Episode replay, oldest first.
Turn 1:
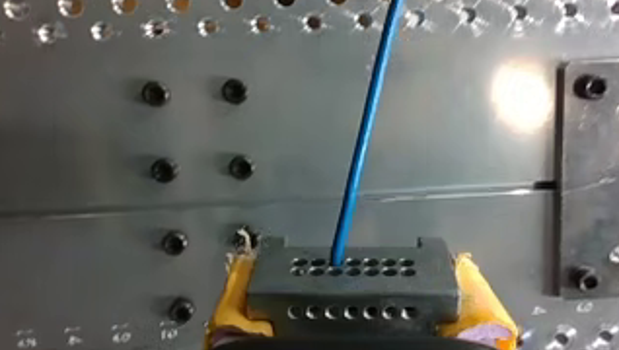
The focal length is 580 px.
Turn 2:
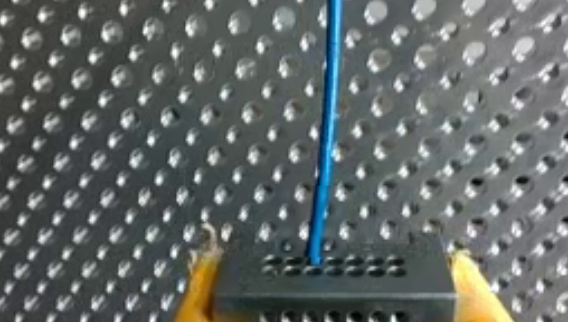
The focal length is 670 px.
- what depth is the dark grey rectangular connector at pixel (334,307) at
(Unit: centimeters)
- From the lens, the dark grey rectangular connector at pixel (334,307) is about 10.9 cm away.
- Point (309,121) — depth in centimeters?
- As far as I can tell, point (309,121) is 30.8 cm from the camera.
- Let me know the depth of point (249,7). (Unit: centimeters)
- From where the picture was taken, point (249,7) is about 29.5 cm away.
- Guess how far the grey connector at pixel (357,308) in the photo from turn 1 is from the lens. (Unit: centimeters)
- The camera is separated from the grey connector at pixel (357,308) in the photo from turn 1 by 11.1 cm.
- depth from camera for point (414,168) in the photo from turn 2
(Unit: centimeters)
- Along the camera's viewing axis, point (414,168) in the photo from turn 2 is 30.7 cm out.
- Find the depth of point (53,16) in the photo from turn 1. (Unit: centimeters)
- The distance from the camera to point (53,16) in the photo from turn 1 is 22.9 cm.
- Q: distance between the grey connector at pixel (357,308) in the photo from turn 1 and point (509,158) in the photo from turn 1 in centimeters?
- The direct distance between the grey connector at pixel (357,308) in the photo from turn 1 and point (509,158) in the photo from turn 1 works out to 14.9 cm.
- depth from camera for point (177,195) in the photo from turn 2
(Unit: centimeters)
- Point (177,195) in the photo from turn 2 lies at roughly 33.6 cm from the camera.
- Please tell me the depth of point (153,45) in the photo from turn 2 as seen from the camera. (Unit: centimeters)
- Relative to the camera, point (153,45) in the photo from turn 2 sits at a depth of 31.1 cm.
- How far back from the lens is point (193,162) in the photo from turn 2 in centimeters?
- As far as I can tell, point (193,162) in the photo from turn 2 is 32.7 cm from the camera.
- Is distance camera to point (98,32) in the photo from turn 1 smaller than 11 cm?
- No.
